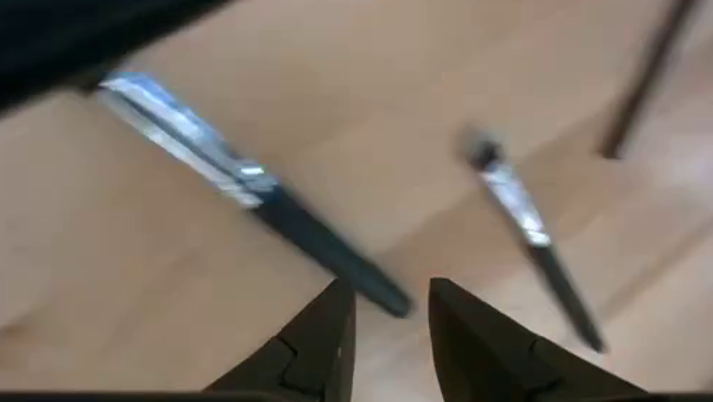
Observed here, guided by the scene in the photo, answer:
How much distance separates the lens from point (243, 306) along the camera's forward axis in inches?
5.83

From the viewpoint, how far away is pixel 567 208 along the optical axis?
19.5 cm

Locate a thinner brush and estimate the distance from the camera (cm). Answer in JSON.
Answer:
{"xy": [530, 237], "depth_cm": 18.9}

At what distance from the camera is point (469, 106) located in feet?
0.53

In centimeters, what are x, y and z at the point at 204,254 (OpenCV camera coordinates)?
(-4.6, 1.6, 13.8)

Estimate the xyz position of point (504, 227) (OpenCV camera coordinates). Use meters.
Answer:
(0.058, 0.011, 0.183)

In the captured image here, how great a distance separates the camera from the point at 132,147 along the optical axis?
12.3 centimetres

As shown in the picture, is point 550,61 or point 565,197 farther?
point 565,197

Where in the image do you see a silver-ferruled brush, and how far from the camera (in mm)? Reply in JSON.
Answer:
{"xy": [250, 193], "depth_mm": 139}

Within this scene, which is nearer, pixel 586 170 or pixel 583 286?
pixel 586 170

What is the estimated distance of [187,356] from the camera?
145 millimetres

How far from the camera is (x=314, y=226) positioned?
14.7cm

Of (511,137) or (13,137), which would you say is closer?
(13,137)

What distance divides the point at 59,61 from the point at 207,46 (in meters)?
0.04

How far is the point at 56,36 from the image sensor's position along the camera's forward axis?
0.361 feet

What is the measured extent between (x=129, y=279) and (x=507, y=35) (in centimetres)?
14.3

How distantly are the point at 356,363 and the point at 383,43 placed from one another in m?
0.11

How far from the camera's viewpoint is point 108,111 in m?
0.12

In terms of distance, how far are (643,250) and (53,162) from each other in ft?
0.80
